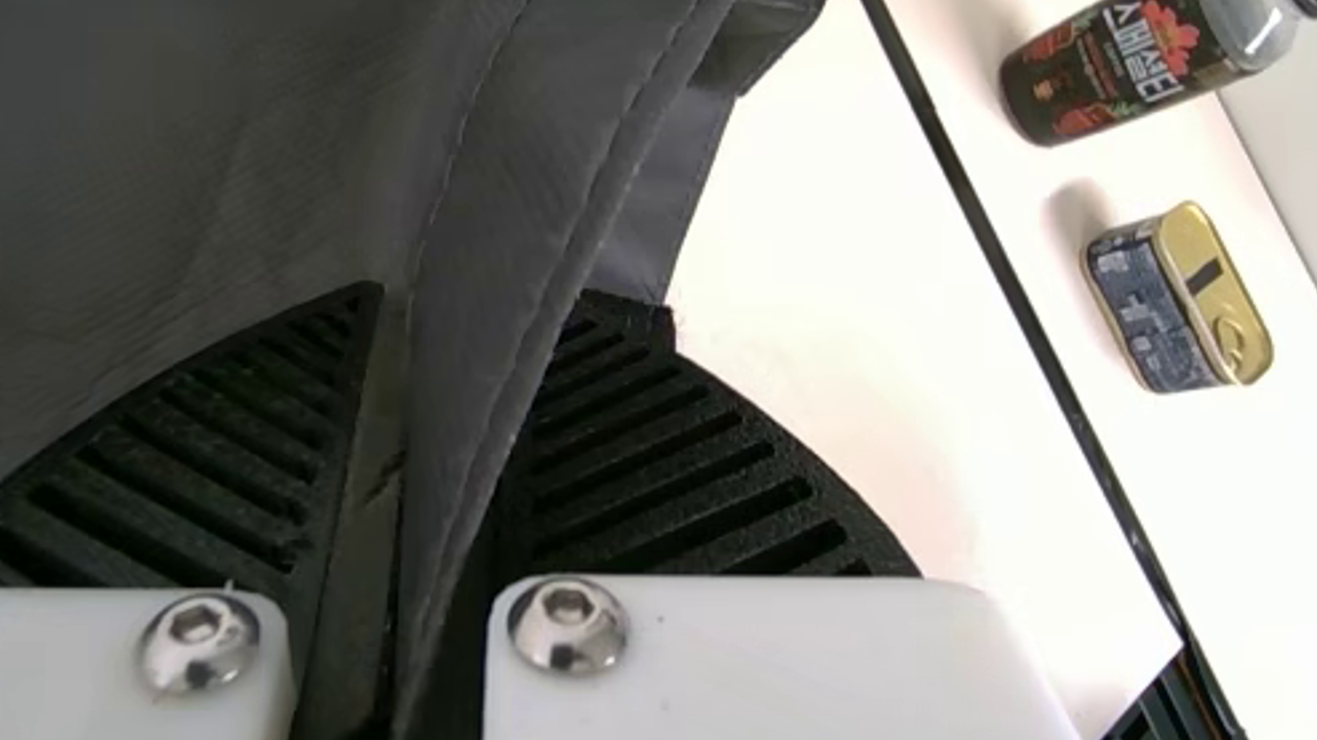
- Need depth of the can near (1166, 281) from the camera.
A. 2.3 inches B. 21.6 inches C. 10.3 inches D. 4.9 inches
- B. 21.6 inches
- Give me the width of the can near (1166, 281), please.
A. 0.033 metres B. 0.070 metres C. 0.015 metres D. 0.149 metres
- B. 0.070 metres
